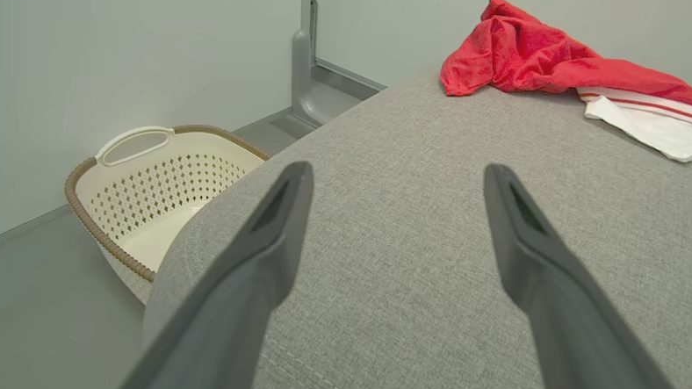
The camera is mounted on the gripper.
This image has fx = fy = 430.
Is distance camera to the garment at (560, 67) smaller than 700 mm? Return a boolean.
True
The basket at (153, 189) further away than the spot at (403, 298)? Return a boolean.
True
Tell me which of the spot at (378, 219) and the spot at (614, 156) is more distant from the lens.
The spot at (614, 156).
I want to know how far the spot at (285, 132) is from the camera.
About 992 mm.
Distance of the spot at (559, 115) from the lens?
About 399 mm.
What's the camera's distance to the spot at (439, 190)?
About 305 mm.
i need the depth for the spot at (44, 241)
About 709 mm.
Calculate the distance from the basket at (153, 189) to the spot at (285, 132).
About 347 mm.
